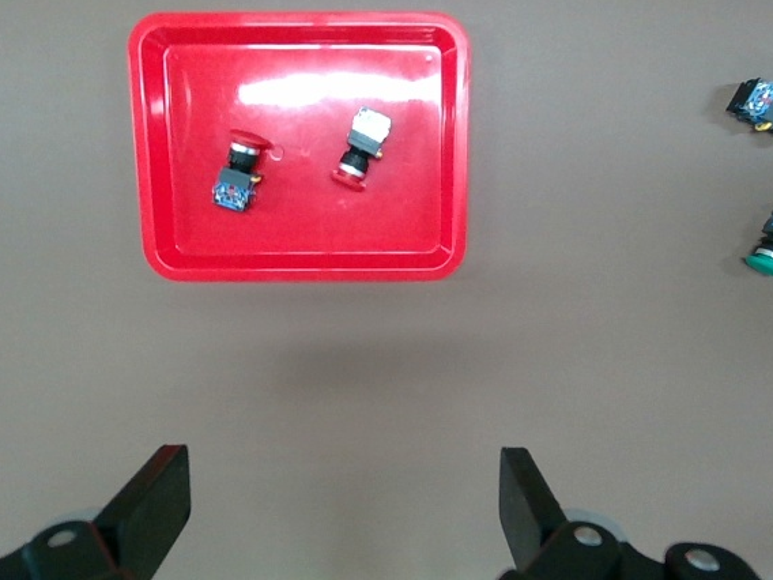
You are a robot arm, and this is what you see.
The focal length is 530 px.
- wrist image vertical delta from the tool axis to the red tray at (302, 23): 26 cm up.
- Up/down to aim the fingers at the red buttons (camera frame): Up.
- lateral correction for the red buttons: Left.
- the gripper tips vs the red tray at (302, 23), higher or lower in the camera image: Lower.
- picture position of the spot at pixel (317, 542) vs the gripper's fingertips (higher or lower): Lower.
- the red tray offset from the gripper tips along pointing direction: 36 cm.
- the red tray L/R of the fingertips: Left.
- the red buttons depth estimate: 52 cm.
